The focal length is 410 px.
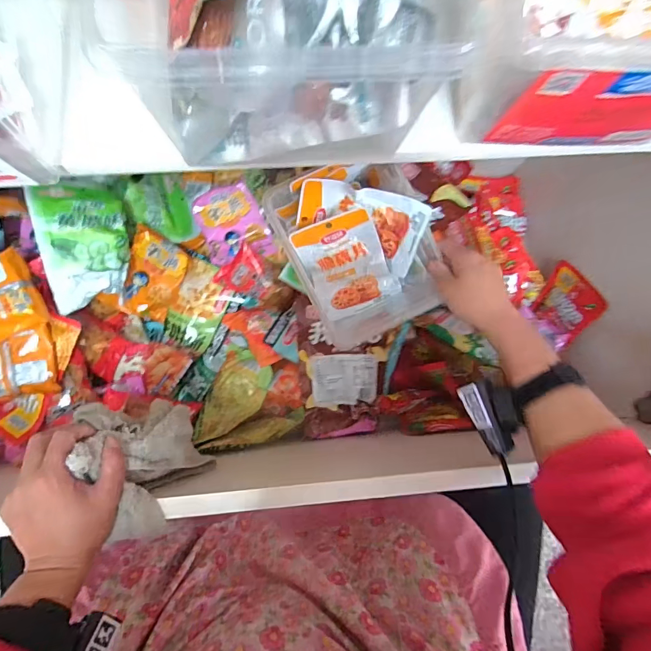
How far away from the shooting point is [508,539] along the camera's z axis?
1.505 feet

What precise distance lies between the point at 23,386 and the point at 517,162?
1.056 m

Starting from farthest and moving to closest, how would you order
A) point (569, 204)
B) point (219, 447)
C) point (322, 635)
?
point (569, 204)
point (219, 447)
point (322, 635)

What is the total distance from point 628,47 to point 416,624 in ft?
1.679

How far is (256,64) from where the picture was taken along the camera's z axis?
226 mm

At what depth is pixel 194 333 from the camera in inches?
31.11

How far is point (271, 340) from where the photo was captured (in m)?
0.738

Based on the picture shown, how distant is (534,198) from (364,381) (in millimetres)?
583

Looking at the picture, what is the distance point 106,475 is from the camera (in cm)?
35.7

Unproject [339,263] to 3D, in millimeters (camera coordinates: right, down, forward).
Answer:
(17, -77, 507)

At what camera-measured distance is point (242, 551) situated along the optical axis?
1.747ft

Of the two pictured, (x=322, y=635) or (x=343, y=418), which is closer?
(x=322, y=635)

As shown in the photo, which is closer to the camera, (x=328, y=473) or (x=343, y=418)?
(x=328, y=473)

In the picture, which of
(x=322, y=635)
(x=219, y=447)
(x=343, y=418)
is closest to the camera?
(x=322, y=635)

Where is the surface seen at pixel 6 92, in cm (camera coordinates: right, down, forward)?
(-21.8, -15.9, 28.0)

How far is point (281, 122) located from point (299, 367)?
490 mm

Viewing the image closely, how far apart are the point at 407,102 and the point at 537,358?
9.72 inches

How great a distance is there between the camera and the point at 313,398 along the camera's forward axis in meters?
0.722

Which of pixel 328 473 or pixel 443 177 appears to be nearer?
pixel 328 473

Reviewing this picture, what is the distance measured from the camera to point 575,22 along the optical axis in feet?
0.890

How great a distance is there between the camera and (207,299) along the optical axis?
78.7 cm

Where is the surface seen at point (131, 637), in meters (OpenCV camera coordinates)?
(-0.183, 0.296, 0.388)

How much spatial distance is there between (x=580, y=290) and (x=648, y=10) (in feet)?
1.963
